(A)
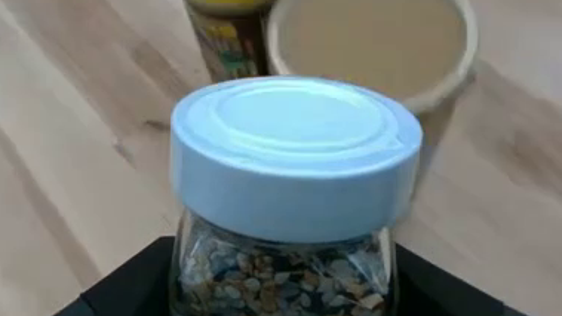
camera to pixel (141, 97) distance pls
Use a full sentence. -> The range from the camera to pixel (141, 97) is 279mm.
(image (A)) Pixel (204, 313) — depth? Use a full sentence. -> The distance between the camera and pixel (204, 313) comes out to 80mm.
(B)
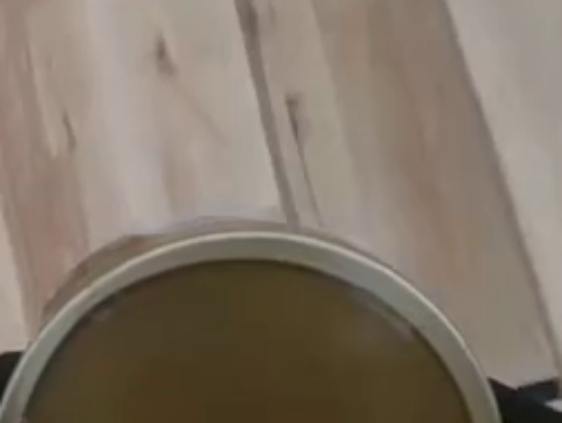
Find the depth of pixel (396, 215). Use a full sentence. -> From the viewpoint of this photo, pixel (396, 215) is 431mm away.
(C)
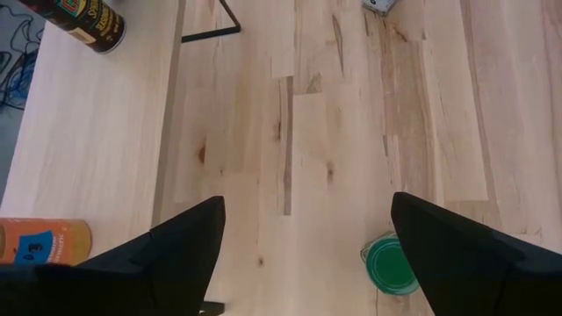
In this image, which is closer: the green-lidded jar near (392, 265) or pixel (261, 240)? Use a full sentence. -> Weighing the green-lidded jar near (392, 265) against pixel (261, 240) for camera distance, the nearer is the green-lidded jar near (392, 265).
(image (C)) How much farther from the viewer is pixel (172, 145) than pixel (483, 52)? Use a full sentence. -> The distance from the camera to pixel (172, 145) exceeds that to pixel (483, 52) by 92mm.
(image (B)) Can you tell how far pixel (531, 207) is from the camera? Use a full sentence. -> Measured from the camera, pixel (531, 207) is 280mm away.
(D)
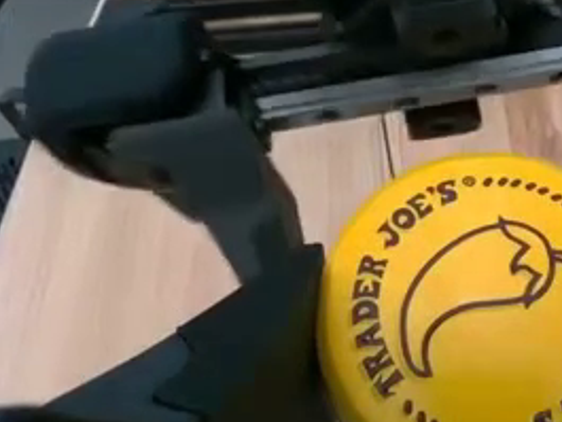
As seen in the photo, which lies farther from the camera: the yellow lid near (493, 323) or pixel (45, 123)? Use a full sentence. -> Comparing pixel (45, 123) and the yellow lid near (493, 323), the more distant object is pixel (45, 123).
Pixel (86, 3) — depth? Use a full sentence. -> From the look of it, pixel (86, 3) is 2097mm from the camera.
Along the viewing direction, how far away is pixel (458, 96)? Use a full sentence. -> From where the picture was taken, pixel (458, 96) is about 166mm away.
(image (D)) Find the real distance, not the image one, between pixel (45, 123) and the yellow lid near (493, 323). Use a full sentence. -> The real-world distance between pixel (45, 123) and the yellow lid near (493, 323) is approximately 107mm.
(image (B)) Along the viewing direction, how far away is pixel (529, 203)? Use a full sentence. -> Pixel (529, 203) is at a depth of 281mm.
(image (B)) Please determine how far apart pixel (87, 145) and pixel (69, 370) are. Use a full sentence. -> From pixel (87, 145) to pixel (69, 370) it is 387mm.
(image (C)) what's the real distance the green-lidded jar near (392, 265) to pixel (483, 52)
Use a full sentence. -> The distance from the green-lidded jar near (392, 265) to pixel (483, 52) is 297mm.
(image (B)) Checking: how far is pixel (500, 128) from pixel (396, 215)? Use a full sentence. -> A straight line from pixel (500, 128) to pixel (396, 215) would be 151mm long.
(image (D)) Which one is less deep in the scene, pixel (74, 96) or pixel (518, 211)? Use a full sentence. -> Depth-wise, of pixel (74, 96) and pixel (518, 211), the nearer is pixel (518, 211).
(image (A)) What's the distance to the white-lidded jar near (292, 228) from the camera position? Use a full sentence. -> The camera is separated from the white-lidded jar near (292, 228) by 73mm.
